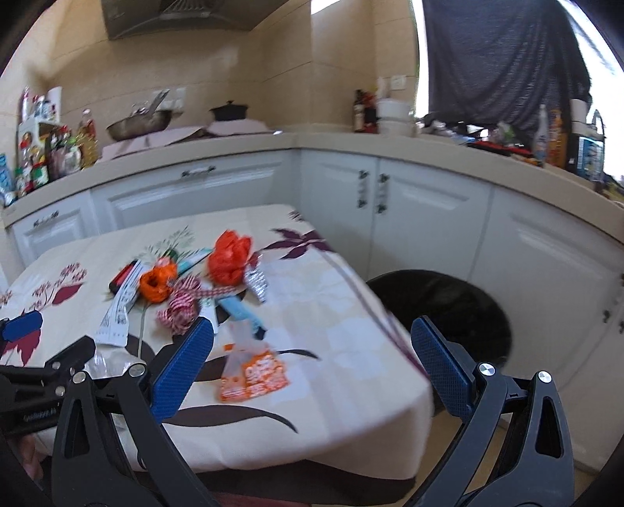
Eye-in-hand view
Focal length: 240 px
Question: When you look at this picture and think about how far things are from the camera, which would you say is nearer, pixel (487,384) or pixel (313,431)?
Answer: It's pixel (487,384).

Question: When you look at this picture and think about how far things are from the camera, which would you say is nearer, pixel (128,340) or pixel (253,149)?
Answer: It's pixel (128,340).

Question: When you look at this picture and think about how far things are from the camera, which would you say is nearer, pixel (446,334) or pixel (194,338)?
Answer: It's pixel (194,338).

